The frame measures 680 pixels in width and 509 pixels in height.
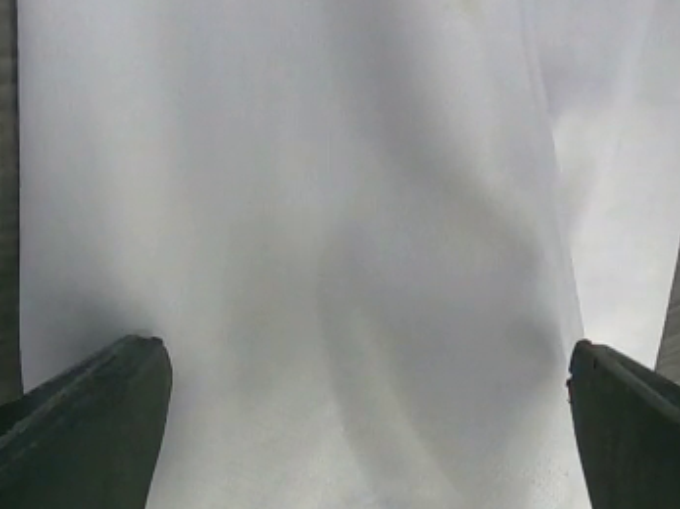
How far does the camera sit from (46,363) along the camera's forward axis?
0.145 meters

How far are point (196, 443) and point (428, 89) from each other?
89mm

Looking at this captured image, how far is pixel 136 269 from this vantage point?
0.483 ft

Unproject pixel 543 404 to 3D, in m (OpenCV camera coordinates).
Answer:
(0.047, 0.035, 0.175)

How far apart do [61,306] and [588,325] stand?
141mm

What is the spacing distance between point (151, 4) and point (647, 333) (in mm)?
172

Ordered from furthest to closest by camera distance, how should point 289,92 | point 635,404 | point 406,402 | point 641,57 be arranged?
point 641,57, point 406,402, point 289,92, point 635,404

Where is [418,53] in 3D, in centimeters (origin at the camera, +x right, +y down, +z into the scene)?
(1.7, -4.2, 16.1)

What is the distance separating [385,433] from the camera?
0.583 ft

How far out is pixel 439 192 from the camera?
169 millimetres

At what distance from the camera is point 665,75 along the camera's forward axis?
215 millimetres

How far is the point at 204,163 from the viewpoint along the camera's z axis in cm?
15.1

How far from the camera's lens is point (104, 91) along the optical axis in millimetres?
139

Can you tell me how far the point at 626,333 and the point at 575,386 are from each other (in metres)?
0.090

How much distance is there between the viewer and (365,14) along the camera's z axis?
15.7 centimetres

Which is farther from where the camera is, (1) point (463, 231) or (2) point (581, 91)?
(2) point (581, 91)

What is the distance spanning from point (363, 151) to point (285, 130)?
18 millimetres

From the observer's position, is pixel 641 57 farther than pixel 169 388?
Yes

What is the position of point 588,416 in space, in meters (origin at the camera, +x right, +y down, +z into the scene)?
(0.045, 0.029, 0.135)

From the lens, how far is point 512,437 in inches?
6.88

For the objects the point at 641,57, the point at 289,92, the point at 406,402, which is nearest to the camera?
the point at 289,92

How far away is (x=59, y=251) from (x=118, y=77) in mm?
33
